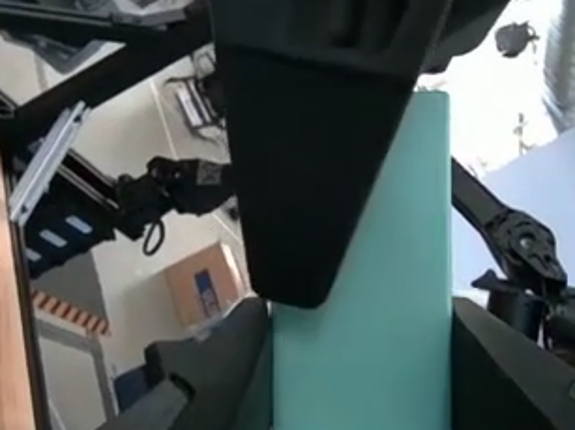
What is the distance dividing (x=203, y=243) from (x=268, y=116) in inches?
129.48

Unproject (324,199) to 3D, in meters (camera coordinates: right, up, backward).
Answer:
(0.005, 0.002, -0.088)

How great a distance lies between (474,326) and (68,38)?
2.031 feet

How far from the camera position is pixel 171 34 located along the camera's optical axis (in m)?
0.660

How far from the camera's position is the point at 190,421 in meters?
0.067

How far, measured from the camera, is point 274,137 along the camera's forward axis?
8.4 cm

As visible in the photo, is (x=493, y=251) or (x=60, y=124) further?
(x=60, y=124)

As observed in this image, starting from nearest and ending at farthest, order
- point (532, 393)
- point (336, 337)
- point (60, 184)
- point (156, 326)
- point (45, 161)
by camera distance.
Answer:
point (532, 393), point (336, 337), point (45, 161), point (60, 184), point (156, 326)

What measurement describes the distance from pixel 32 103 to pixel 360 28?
0.688 m

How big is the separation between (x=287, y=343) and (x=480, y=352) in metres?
0.030

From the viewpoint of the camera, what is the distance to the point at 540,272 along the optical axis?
0.599 m

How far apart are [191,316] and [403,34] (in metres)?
3.105

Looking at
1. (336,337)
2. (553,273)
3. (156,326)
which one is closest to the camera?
(336,337)

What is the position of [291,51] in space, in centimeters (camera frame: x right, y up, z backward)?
(0.0, 2.1, -7.8)

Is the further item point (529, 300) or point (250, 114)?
point (529, 300)

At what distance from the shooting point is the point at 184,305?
3125 millimetres

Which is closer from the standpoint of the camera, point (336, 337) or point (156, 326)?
point (336, 337)

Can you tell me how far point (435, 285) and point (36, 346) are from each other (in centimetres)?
55.8

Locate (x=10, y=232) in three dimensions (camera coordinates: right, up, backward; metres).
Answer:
(-0.286, -0.019, -0.632)

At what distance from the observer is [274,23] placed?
77mm

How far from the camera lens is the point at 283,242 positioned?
0.301 ft

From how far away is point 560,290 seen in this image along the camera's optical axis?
23.85 inches

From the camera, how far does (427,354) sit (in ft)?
0.315
